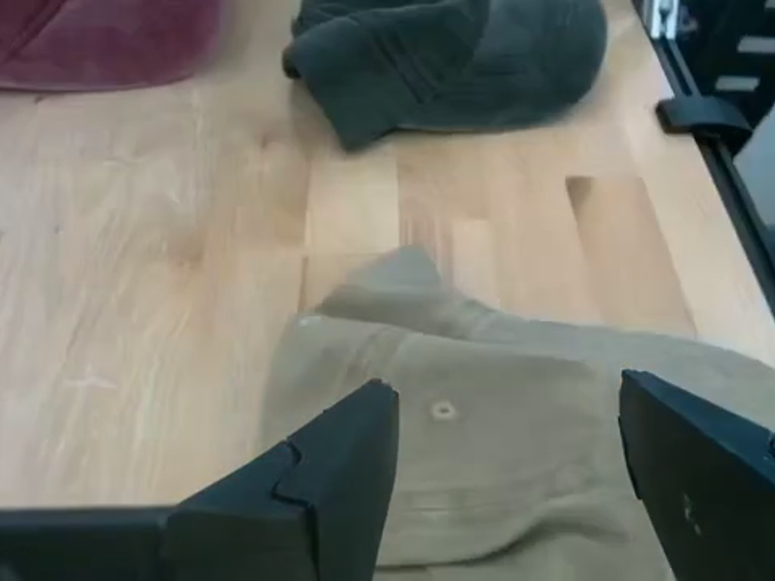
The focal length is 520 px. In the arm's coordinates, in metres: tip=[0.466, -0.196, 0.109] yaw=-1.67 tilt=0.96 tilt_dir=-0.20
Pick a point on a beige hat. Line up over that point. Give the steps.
Beige hat: pixel (519, 509)
Spot straight below the gripper: (458, 480)
Gap right in the picture: about 0.018 m
Gap up in the picture: about -0.010 m
Picture right, in the arm's axes = (cos(yaw), sin(yaw)) = (cos(-1.67), sin(-1.67)) = (-0.099, -0.995)
Picture up, in the arm's axes = (-sin(yaw), cos(yaw)) = (0.995, -0.099)
Move = gap right * picture right + gap up * picture up = 0.018 * (-0.099, -0.995) + (-0.010) * (0.995, -0.099) = (-0.012, -0.017) m
New position = tip + move = (0.466, -0.196) + (-0.012, -0.017) = (0.454, -0.213) m
Length of the move = sqrt((-0.012)^2 + (-0.017)^2) = 0.021 m
Lined up already (within 0.02 m)? 0.021 >= 0.02, so no
